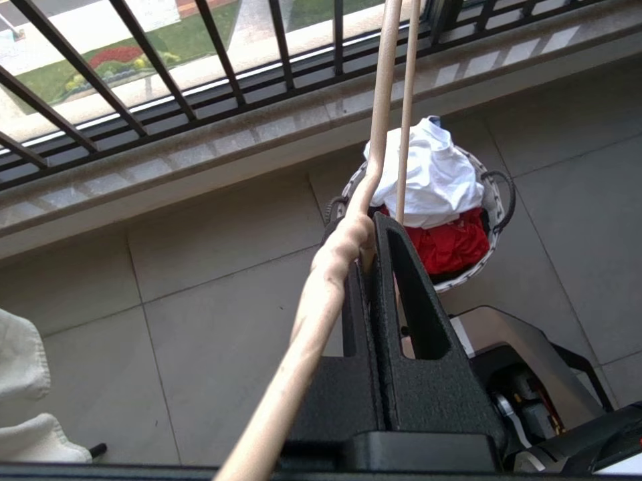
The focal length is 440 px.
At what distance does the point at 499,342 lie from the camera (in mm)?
1032

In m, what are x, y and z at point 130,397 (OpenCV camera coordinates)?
(-0.590, 0.489, 1.334)

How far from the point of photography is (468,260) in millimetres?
999

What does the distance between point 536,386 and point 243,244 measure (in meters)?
0.921

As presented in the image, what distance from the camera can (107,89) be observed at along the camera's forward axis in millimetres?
959

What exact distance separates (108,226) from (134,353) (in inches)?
16.44

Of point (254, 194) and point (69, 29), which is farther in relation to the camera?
point (254, 194)

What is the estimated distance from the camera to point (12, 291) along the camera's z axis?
138.9cm

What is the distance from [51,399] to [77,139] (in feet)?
2.698

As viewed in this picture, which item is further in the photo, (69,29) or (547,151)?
(547,151)

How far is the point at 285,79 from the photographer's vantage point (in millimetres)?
1125

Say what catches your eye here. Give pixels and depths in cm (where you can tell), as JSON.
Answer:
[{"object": "white garment", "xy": [431, 174], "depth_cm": 92.8}, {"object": "red garment", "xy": [454, 243], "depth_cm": 98.5}, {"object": "laundry basket", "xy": [498, 208]}, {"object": "hanger", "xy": [324, 288]}]

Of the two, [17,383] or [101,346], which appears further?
[101,346]

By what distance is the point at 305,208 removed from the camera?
141.4 centimetres

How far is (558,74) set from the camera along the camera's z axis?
1351mm

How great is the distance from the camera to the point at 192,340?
135.6 cm

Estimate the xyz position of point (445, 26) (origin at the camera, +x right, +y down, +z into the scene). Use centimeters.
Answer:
(33.1, -56.8, 114.4)

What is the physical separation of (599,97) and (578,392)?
974mm
